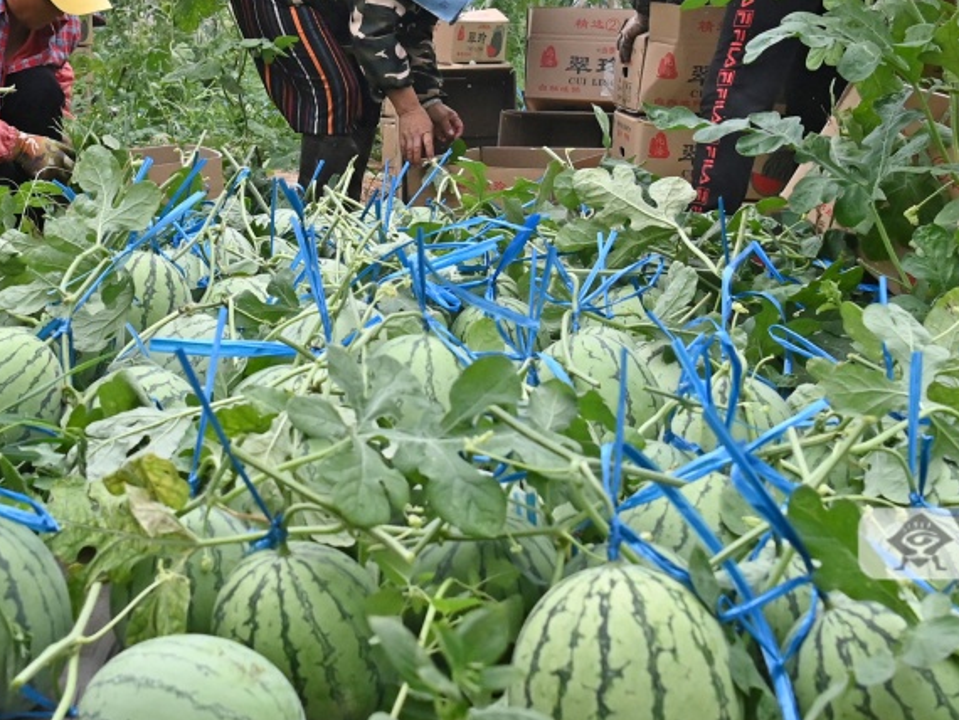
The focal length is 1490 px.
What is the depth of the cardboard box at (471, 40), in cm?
732.0
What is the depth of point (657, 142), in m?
4.125
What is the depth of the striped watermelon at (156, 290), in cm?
224.2
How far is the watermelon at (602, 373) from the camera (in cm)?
187.8
